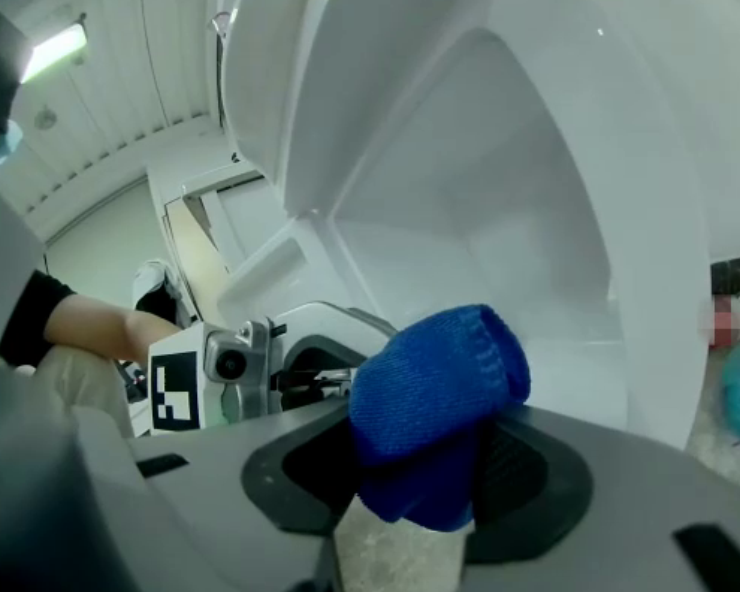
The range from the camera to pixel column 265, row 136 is 15.0 cm.
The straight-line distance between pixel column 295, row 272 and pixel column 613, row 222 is 35.2 cm.
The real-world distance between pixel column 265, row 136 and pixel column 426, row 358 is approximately 19.2 cm.
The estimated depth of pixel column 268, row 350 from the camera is 14.0 cm.
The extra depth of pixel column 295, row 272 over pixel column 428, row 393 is 25.9 cm.
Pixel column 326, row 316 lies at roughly 12.9 cm from the camera.
